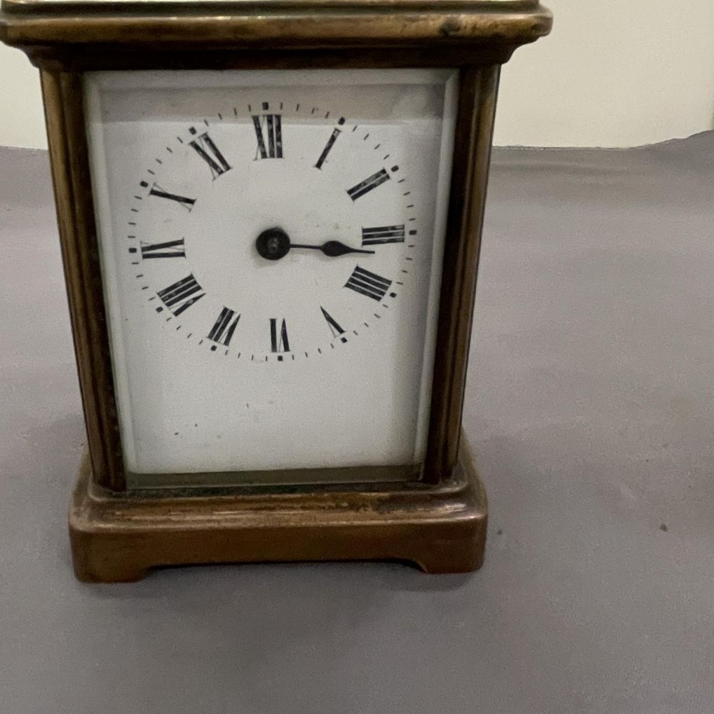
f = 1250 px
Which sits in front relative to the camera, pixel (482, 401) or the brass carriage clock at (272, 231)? The brass carriage clock at (272, 231)
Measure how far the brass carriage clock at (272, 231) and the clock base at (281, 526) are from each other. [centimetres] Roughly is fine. Around 6 centimetres
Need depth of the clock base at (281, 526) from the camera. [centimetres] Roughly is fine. Around 23 centimetres
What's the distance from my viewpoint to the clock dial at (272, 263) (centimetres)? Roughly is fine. Around 21 centimetres
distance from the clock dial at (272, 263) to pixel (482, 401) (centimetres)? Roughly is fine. Around 9 centimetres
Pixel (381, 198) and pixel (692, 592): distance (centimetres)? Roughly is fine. Around 9 centimetres
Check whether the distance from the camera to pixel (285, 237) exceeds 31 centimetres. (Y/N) N
